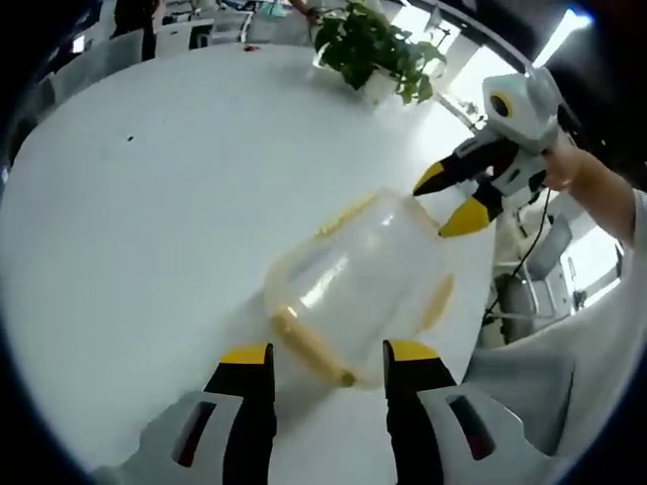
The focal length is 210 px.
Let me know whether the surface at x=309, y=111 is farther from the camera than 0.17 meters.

yes

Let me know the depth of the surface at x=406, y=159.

The depth of the surface at x=406, y=159 is 42.0 centimeters.

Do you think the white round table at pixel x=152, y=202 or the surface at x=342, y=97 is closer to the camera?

Of the white round table at pixel x=152, y=202 and the surface at x=342, y=97, the lower depth value goes to the white round table at pixel x=152, y=202.

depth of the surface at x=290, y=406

Seen from the camera, the surface at x=290, y=406 lies at a depth of 14.3 centimeters.

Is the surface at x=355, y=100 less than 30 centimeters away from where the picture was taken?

no

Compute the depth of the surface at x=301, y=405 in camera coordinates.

From the viewpoint of this photo, the surface at x=301, y=405 is 14.6 centimeters away.

